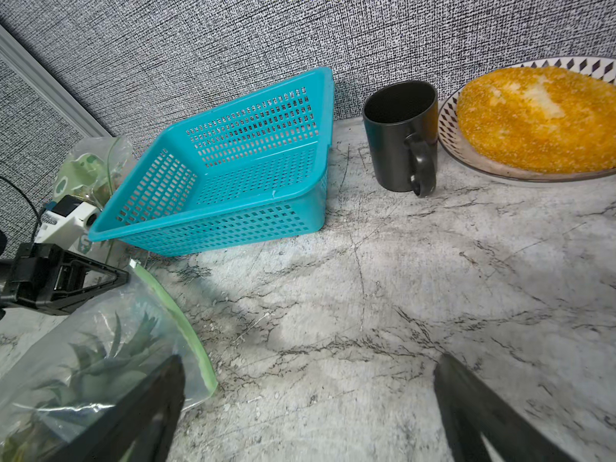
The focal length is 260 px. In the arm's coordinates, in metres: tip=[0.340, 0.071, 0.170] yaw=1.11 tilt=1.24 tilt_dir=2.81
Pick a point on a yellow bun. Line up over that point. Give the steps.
Yellow bun: pixel (547, 119)
Spot straight below the gripper: (381, 432)
Error right in the picture: about 0.206 m
Error up in the picture: about 0.210 m
Picture right, in the arm's axes = (cos(yaw), sin(yaw)) = (cos(1.11), sin(1.11)) = (0.445, 0.896)
Picture up, in the arm's axes = (-sin(yaw), cos(yaw)) = (-0.896, 0.445)
Move = error right * picture right + error up * picture up = 0.206 * (0.445, 0.896) + 0.210 * (-0.896, 0.445) = (-0.096, 0.278) m
Target = tip + move = (0.340, 0.071) + (-0.096, 0.278) = (0.244, 0.349) m
Distance to move = sqrt((-0.096)^2 + 0.278^2) = 0.294 m
Lined up before moving (within 0.02 m)? 0.294 >= 0.02, so no
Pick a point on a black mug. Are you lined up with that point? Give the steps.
Black mug: pixel (400, 109)
Spot straight below the gripper: (381, 432)
Error right in the picture: about 0.089 m
Error up in the picture: about 0.297 m
Picture right, in the arm's axes = (cos(yaw), sin(yaw)) = (cos(1.11), sin(1.11)) = (0.445, 0.896)
Picture up, in the arm's axes = (-sin(yaw), cos(yaw)) = (-0.896, 0.445)
Move = error right * picture right + error up * picture up = 0.089 * (0.445, 0.896) + 0.297 * (-0.896, 0.445) = (-0.227, 0.212) m
Target = tip + move = (0.340, 0.071) + (-0.227, 0.212) = (0.113, 0.283) m
Distance to move = sqrt((-0.227)^2 + 0.212^2) = 0.311 m
Lined up (within 0.02 m)? 0.311 >= 0.02, so no
